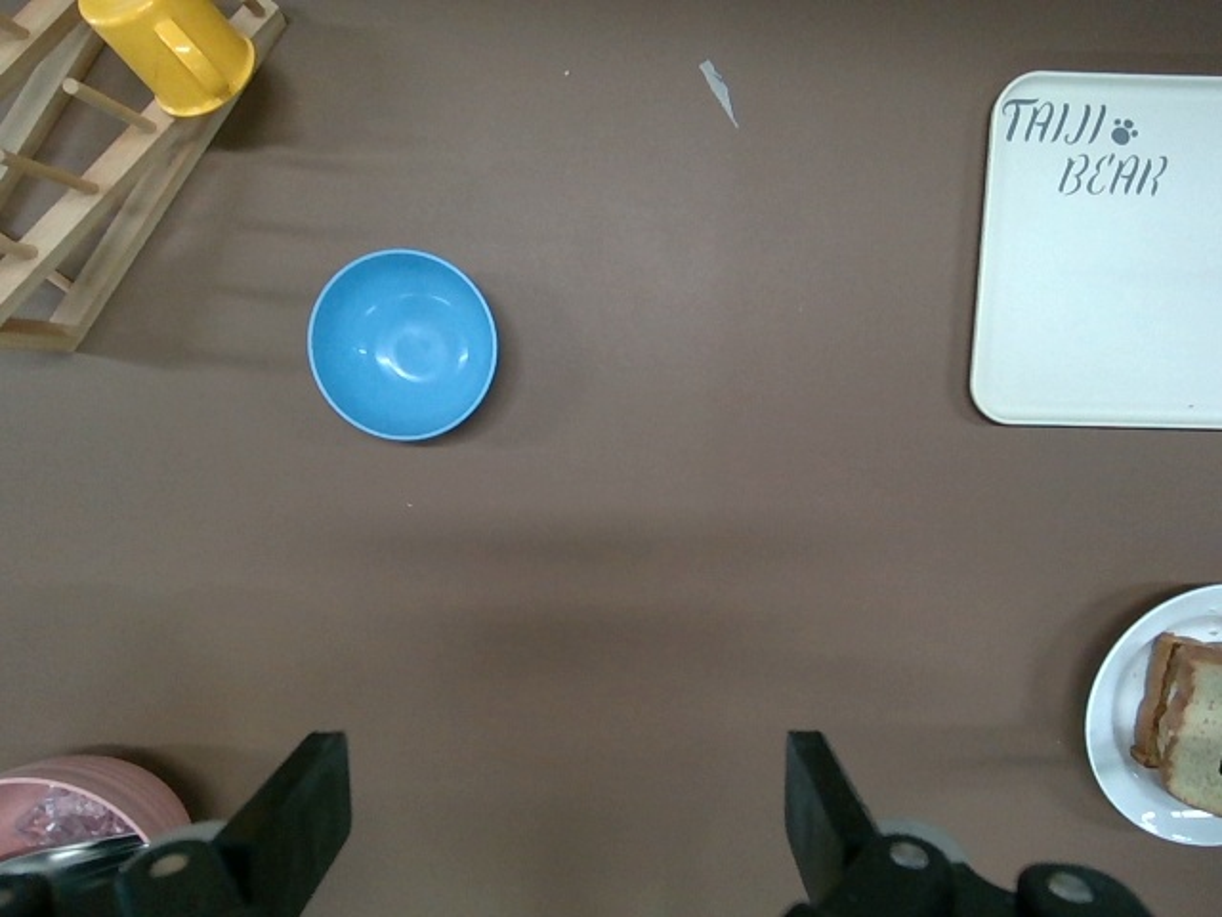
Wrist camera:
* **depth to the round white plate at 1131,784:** 61 centimetres
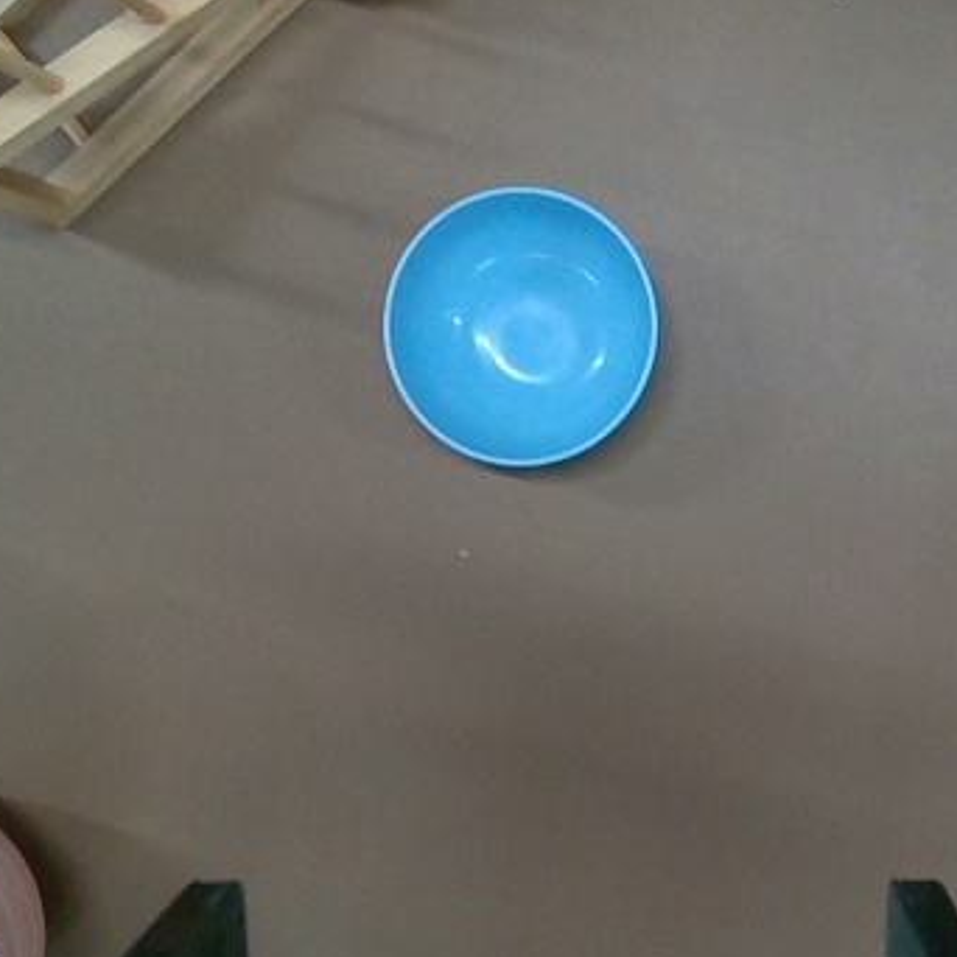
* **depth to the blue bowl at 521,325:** 56 centimetres
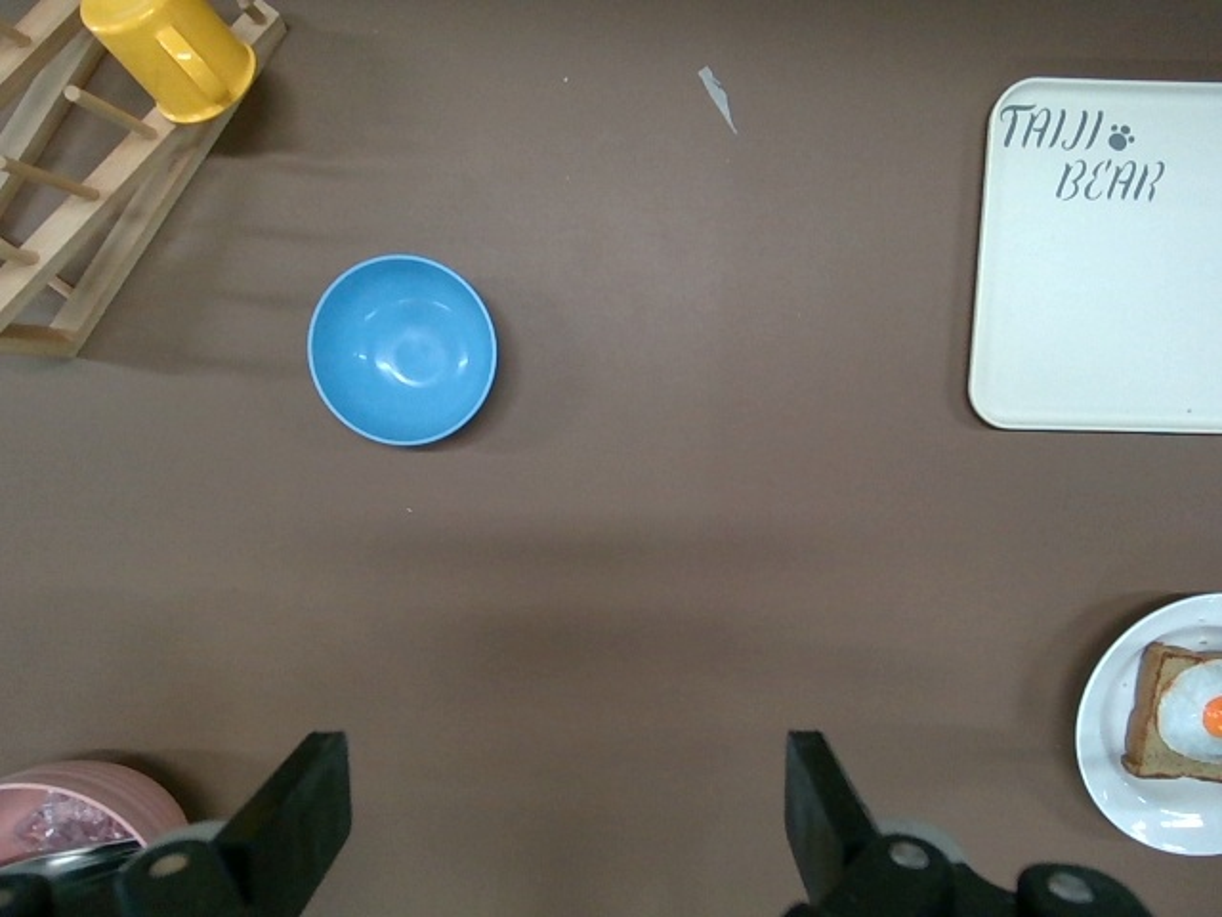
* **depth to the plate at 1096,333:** 58 centimetres
